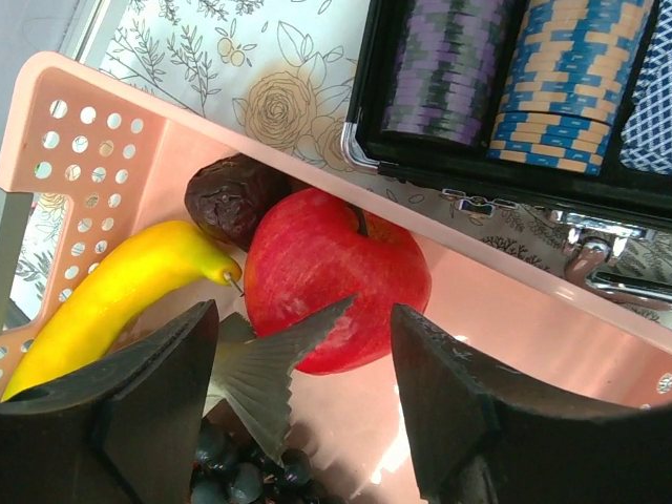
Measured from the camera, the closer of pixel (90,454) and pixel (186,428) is pixel (90,454).
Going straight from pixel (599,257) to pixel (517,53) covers 8.0 centimeters.
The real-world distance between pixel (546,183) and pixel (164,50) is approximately 21.5 centimeters.
